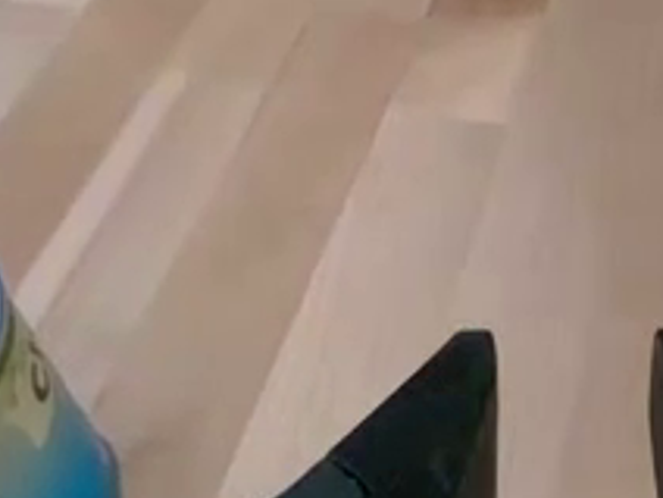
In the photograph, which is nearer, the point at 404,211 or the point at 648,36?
the point at 404,211

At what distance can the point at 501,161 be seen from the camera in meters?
0.372

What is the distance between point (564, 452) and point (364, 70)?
0.178 m

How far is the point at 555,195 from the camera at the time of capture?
0.359 metres

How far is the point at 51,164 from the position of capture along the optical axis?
391 millimetres

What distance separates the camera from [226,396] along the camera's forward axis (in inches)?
12.88

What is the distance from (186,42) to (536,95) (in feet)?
0.477

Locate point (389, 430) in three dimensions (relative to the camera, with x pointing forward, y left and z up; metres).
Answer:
(0.081, -0.005, -0.014)

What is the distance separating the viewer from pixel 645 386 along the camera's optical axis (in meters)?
0.312

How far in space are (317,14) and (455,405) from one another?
0.361 metres

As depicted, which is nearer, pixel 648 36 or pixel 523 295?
pixel 523 295

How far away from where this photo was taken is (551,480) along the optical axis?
0.298 m

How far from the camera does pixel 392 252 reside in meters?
0.353

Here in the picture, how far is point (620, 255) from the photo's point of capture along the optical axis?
34.2 centimetres

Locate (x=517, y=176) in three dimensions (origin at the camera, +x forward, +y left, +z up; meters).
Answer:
(0.366, -0.069, 0.027)

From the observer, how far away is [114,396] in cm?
33.2

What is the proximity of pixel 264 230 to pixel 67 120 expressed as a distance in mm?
97

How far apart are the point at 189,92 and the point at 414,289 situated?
0.426 feet

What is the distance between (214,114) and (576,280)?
155 mm

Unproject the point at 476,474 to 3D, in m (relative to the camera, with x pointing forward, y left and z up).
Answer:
(0.078, -0.011, -0.017)
